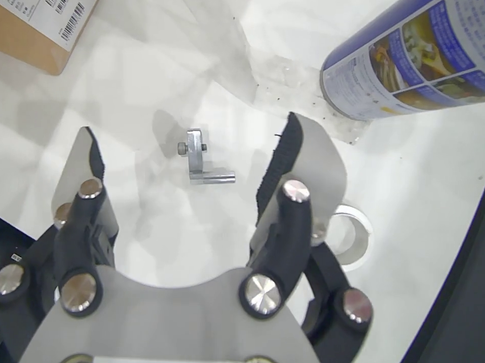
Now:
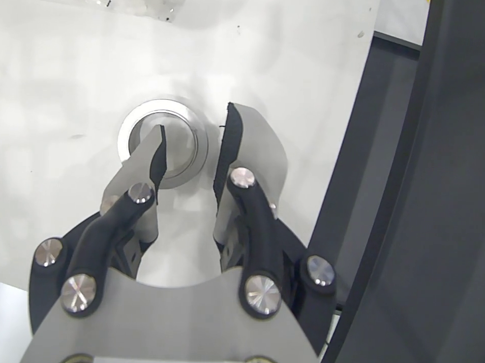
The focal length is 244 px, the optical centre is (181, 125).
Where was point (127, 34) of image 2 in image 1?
hidden
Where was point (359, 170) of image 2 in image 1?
hidden
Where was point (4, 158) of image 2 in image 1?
[204, 220]
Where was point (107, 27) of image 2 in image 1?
hidden
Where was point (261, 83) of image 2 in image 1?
[410, 201]
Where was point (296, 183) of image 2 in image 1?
[421, 278]
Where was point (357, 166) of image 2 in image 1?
hidden
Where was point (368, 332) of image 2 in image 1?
out of view
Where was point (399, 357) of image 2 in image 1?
out of view
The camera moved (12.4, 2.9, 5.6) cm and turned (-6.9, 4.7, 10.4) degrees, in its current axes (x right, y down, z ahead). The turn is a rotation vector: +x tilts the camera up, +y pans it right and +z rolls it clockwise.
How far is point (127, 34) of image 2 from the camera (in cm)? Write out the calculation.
In image 1: hidden, so can't triangulate
Estimated depth: about 14.0 cm
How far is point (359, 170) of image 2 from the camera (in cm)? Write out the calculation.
In image 1: hidden, so can't triangulate
Estimated depth: about 50.0 cm
